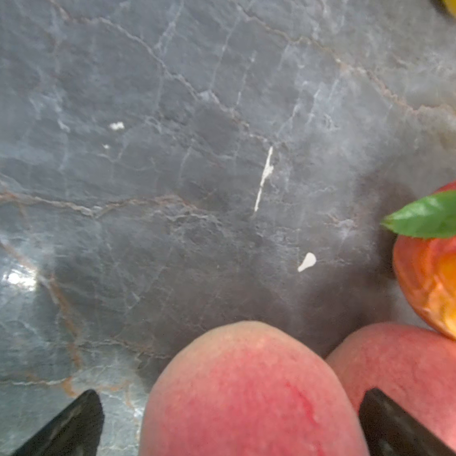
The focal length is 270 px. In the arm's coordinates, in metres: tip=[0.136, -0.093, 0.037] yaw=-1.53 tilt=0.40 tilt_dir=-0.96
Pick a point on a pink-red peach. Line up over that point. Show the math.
Pink-red peach: at (249, 417)
Where the gripper would land: (205, 345)
Error right in the image ~ -0.002 m
Error up in the image ~ 0.013 m, ignoring height (the point only appears below the landing spot because of the viewpoint)
Image right, in the arm's axes = (cos(yaw), sin(yaw)) = (cos(-1.53), sin(-1.53)) = (0.041, -0.999)
Image up, in the arm's axes = (-sin(yaw), cos(yaw)) = (0.999, 0.041)
Move = error right * image right + error up * image up = -0.002 * (0.041, -0.999) + 0.013 * (0.999, 0.041) = (0.013, 0.003) m
Target = tip + move = (0.136, -0.093) + (0.013, 0.003) = (0.149, -0.090) m
Distance to move = sqrt(0.013**2 + 0.003**2) = 0.013 m
Lined up already (within 0.02 m)? 0.013 < 0.02, so yes
